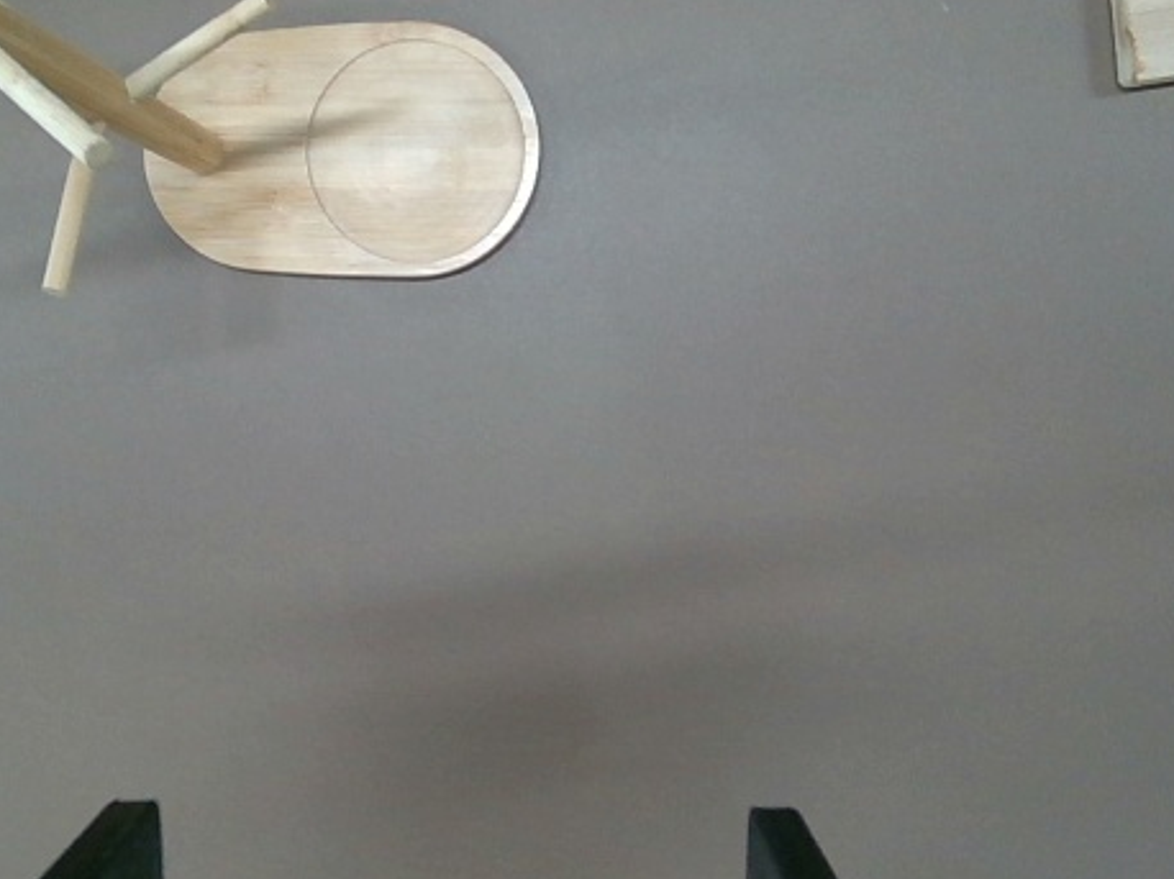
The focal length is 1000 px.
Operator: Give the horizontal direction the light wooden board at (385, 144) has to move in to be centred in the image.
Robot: Right.
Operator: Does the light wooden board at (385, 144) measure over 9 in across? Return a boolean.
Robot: False
